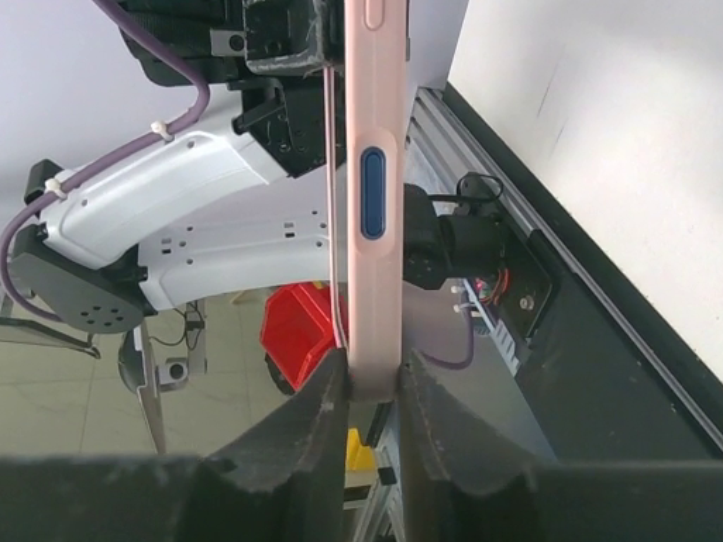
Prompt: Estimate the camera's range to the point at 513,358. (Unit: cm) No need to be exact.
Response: about 53 cm

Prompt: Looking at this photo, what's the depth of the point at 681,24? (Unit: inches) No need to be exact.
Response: about 14 in

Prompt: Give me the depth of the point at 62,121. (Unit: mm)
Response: about 689 mm

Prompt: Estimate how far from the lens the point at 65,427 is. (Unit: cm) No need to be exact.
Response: about 271 cm

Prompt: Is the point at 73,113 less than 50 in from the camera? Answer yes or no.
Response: yes

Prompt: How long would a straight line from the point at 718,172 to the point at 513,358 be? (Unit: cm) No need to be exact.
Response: about 26 cm

